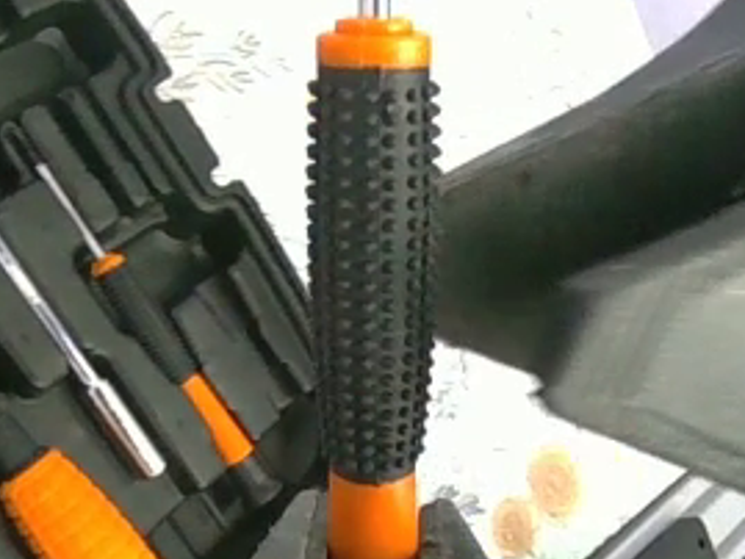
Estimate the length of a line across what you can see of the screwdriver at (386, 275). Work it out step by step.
Physical size ≈ 1.2 cm
Endpoints: (311, 275), (430, 275)
Size in the image = 430 - 311 = 119 px
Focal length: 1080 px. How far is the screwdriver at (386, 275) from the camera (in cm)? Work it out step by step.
Distance from the camera = focal length × physical size / size in the image = 1080 × 1.2 / 119 = 10.9 cm
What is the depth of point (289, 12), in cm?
45.1
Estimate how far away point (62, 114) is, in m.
0.34
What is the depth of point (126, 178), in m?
0.34
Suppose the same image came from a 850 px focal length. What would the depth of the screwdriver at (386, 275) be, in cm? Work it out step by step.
Distance from the camera = focal length × physical size / size in the image = 850 × 1.2 / 119 = 8.6 cm
